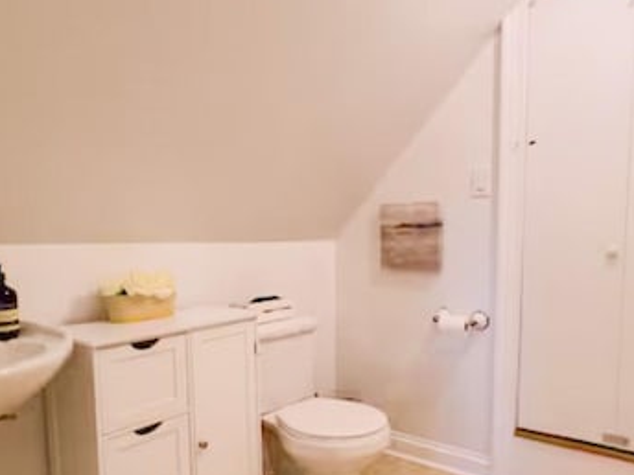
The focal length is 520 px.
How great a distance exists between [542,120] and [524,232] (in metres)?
0.44

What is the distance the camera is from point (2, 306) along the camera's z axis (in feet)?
4.69

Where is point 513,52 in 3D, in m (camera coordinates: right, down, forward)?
(0.79, -0.73, 2.10)

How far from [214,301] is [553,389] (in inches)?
56.1

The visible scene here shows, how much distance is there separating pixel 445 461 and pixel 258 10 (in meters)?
2.00

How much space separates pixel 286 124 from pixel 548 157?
1.02 m

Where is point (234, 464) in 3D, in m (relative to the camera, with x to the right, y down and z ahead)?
(-0.28, 0.79, 1.76)

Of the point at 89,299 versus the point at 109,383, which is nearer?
the point at 109,383

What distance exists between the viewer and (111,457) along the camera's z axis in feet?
4.67

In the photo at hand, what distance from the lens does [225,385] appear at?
5.67 feet

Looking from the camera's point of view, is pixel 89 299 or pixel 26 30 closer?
pixel 26 30

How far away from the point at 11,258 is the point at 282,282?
114 centimetres

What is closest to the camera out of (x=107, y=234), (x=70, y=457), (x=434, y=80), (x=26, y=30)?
(x=26, y=30)

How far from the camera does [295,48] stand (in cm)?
168

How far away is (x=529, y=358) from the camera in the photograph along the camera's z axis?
2073 mm

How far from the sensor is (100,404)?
1.40m

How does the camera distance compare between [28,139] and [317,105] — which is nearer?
[28,139]

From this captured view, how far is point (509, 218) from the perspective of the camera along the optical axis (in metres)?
2.10

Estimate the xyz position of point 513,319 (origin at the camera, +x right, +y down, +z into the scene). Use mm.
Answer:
(817, 345, 2098)

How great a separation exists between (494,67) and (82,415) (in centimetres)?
196

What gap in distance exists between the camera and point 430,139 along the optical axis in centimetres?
234

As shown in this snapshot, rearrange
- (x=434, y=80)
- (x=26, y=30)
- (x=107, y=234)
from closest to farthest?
(x=26, y=30) < (x=107, y=234) < (x=434, y=80)

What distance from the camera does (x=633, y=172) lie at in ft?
6.03
